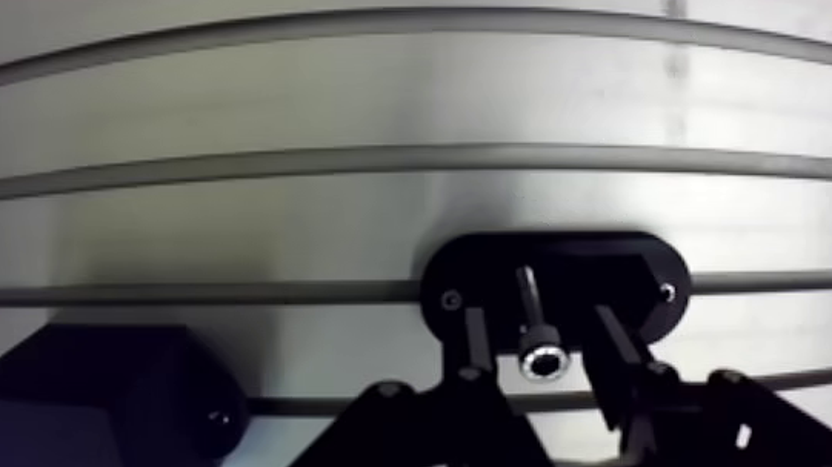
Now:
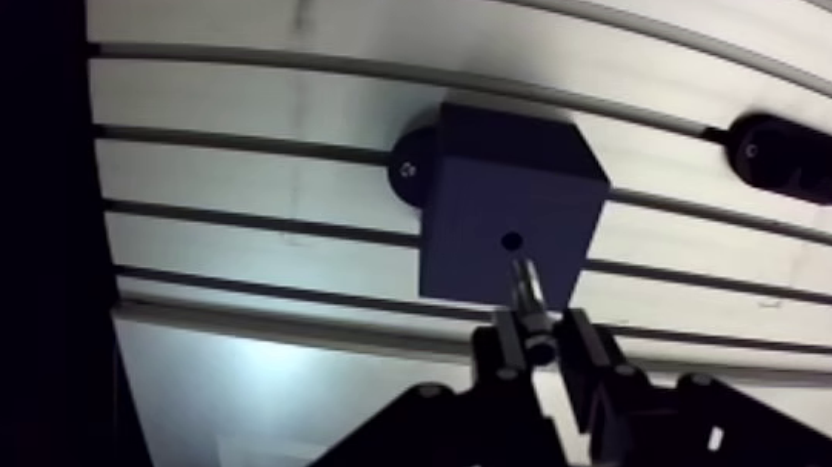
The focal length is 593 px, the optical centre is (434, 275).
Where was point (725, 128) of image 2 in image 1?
[409, 275]
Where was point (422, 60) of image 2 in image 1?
[19, 280]
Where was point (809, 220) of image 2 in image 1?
hidden
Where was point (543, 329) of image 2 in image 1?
moved
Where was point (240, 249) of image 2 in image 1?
out of view
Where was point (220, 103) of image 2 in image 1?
out of view
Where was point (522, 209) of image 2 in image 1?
[43, 449]
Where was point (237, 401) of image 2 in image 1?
out of view
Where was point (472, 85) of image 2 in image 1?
[77, 298]
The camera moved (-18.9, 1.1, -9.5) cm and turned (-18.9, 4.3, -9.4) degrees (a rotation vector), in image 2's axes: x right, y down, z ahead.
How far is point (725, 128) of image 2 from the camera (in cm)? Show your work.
In image 1: (409, 275)
Lens distortion: too large to triangulate
Depth ≈ 30.5 cm
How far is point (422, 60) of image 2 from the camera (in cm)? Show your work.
In image 1: (19, 280)
Lens distortion: too large to triangulate
Depth ≈ 28.4 cm
